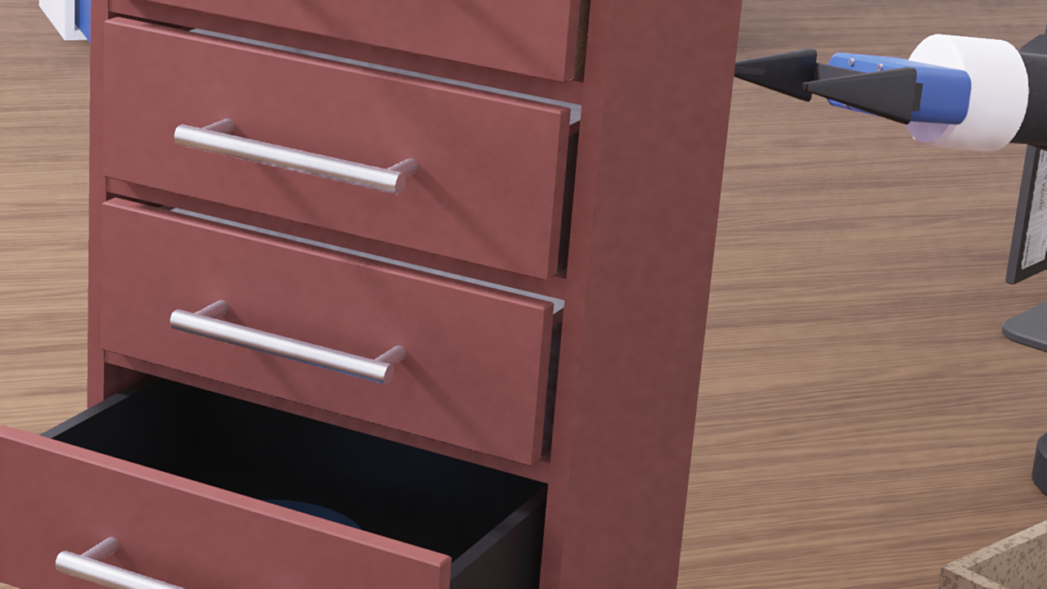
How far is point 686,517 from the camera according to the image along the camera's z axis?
1.610 meters

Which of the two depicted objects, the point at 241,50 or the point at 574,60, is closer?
the point at 574,60

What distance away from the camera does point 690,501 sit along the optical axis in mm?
1635

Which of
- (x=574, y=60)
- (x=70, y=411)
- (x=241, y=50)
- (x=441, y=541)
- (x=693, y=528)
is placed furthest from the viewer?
(x=70, y=411)

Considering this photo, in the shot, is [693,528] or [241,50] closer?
[241,50]

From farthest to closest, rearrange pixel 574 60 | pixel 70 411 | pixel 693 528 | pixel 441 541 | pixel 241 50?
1. pixel 70 411
2. pixel 693 528
3. pixel 441 541
4. pixel 241 50
5. pixel 574 60

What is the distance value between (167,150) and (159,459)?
217mm

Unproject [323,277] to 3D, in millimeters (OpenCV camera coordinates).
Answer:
(-106, -9, 1171)

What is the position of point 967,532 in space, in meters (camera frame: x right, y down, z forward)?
(0.326, 0.174, 1.622)

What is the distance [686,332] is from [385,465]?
0.637 ft

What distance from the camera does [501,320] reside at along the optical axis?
1.130 m

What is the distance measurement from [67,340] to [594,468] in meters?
0.778

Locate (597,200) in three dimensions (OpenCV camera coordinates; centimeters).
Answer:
(3.7, -4.7, 110.4)

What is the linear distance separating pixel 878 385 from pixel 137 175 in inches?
33.85

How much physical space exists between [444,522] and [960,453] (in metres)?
0.608

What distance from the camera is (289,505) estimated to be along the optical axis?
4.276 feet

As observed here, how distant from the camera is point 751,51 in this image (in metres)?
2.990

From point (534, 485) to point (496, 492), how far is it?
0.084 feet

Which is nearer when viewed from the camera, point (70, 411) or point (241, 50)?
point (241, 50)

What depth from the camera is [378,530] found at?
1.290m

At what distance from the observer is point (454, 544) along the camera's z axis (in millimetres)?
1281

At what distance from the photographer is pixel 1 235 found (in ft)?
6.790

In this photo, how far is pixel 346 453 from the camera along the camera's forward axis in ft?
4.305
